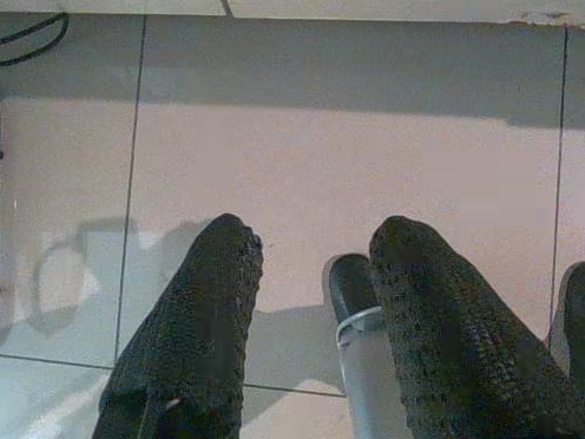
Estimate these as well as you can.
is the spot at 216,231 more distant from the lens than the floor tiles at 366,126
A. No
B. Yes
A
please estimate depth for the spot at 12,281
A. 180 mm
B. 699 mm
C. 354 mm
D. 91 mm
B
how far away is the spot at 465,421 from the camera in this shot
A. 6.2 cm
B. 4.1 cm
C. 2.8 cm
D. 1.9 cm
A
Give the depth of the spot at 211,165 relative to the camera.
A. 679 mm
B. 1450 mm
A
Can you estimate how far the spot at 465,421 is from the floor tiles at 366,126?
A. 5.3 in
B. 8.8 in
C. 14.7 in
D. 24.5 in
D
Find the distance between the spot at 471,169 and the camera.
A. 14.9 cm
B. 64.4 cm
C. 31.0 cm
B
